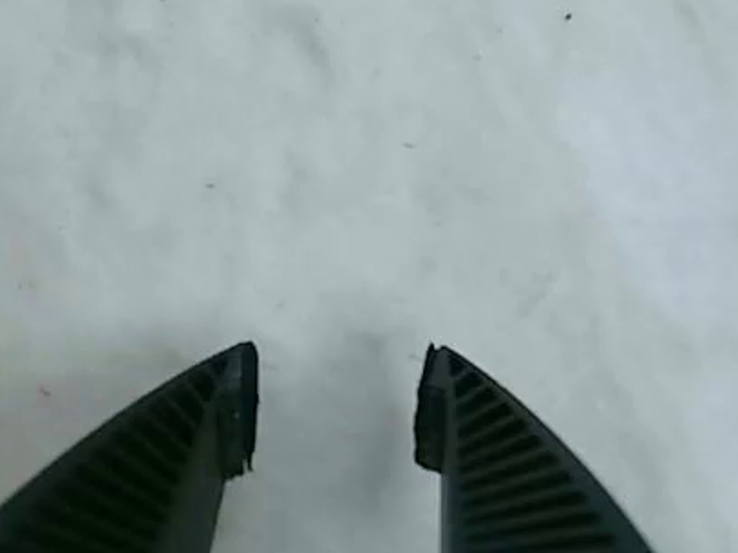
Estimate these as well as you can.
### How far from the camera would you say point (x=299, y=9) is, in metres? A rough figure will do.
~0.19 metres

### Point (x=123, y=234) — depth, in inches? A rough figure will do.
~7 inches

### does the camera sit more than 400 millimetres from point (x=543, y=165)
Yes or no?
no

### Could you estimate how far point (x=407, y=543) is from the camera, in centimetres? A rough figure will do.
~19 centimetres

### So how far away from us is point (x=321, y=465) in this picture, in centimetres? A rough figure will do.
~19 centimetres

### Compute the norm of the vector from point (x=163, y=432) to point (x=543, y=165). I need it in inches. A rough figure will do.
~5 inches

